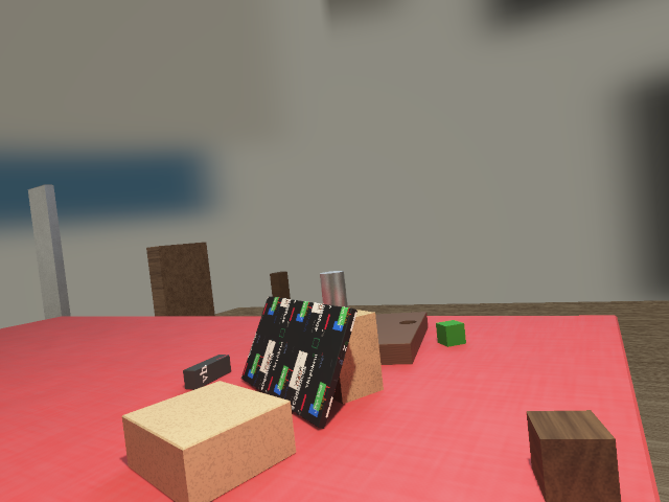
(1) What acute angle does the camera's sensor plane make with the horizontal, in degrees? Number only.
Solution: 88
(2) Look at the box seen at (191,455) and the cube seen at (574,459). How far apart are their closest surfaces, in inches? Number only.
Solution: 5.1
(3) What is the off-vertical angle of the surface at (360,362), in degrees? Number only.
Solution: 0
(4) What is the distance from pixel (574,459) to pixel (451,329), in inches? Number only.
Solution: 10.5
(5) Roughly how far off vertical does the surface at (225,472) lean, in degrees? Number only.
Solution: 0
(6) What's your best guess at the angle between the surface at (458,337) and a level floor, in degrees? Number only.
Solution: 90
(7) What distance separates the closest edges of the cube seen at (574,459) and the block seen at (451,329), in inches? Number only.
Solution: 9.3
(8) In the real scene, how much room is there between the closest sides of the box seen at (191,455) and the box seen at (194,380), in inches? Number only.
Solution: 3.9
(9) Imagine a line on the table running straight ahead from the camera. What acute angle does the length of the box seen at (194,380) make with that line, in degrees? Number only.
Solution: 25
